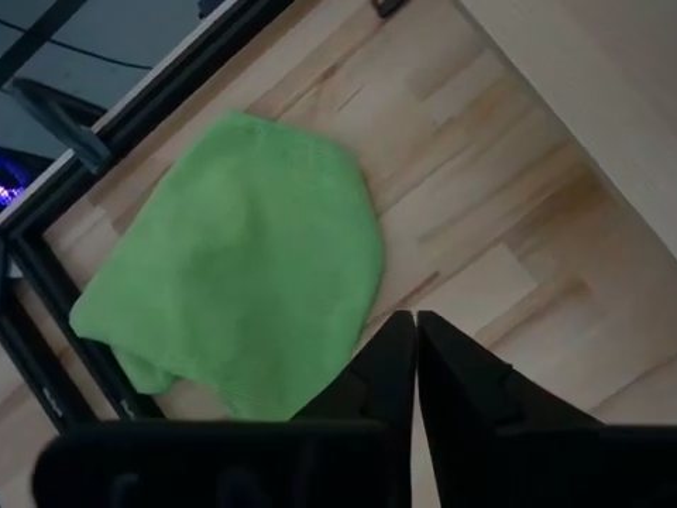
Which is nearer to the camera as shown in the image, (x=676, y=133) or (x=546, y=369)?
(x=676, y=133)

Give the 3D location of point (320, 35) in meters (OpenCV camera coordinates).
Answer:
(-0.013, -0.171, 0.360)

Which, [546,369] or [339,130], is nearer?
[546,369]

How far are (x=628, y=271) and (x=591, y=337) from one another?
0.175 feet

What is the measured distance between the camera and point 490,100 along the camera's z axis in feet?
1.073

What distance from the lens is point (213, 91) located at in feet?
1.262

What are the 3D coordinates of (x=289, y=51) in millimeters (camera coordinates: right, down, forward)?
(-38, -161, 367)

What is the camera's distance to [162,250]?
1.150 ft

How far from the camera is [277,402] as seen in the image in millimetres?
333

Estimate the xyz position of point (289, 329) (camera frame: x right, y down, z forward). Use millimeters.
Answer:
(-36, 57, 352)

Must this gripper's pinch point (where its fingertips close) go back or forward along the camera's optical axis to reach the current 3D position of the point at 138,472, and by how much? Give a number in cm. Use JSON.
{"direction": "back", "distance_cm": 7.1}

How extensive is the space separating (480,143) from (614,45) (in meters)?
0.150

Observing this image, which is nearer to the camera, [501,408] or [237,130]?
[501,408]

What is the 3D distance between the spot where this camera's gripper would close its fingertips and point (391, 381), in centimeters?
4.0

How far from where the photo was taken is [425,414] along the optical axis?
9.2cm

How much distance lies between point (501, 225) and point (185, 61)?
0.276 metres

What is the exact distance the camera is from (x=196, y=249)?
1.136 ft

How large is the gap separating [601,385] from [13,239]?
19.21 inches

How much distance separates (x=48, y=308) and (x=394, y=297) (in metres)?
0.289

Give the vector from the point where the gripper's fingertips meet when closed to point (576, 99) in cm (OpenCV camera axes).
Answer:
(7.9, -8.4, 7.4)

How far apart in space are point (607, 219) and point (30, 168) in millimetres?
940

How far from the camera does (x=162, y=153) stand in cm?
39.6

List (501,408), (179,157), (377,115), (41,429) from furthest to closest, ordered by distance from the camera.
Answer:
(41,429), (179,157), (377,115), (501,408)

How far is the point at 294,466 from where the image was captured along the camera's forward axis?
0.035 m

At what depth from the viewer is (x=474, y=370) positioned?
7.2 cm

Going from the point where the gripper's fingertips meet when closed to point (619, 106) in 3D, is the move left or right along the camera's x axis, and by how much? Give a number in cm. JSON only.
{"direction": "right", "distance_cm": 9.6}

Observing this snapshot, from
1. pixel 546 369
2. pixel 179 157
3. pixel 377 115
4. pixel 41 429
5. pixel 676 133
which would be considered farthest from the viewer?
pixel 41 429
